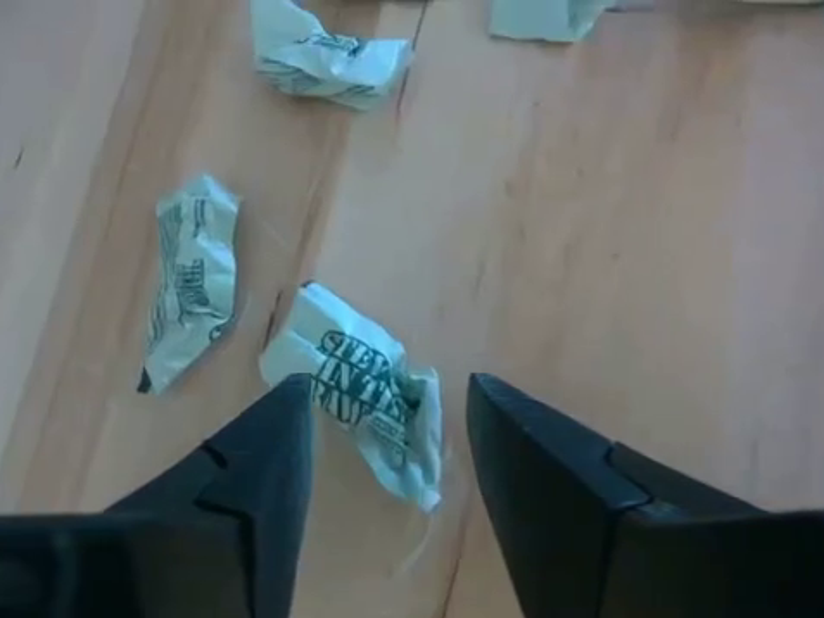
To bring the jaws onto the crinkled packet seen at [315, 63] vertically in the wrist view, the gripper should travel 2.5in up.
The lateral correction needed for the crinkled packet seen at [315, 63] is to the left.
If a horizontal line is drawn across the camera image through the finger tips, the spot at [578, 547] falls below it.
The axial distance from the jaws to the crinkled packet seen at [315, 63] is 2.0in.
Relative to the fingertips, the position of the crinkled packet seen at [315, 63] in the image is higher.
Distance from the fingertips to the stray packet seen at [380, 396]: 0.2in.
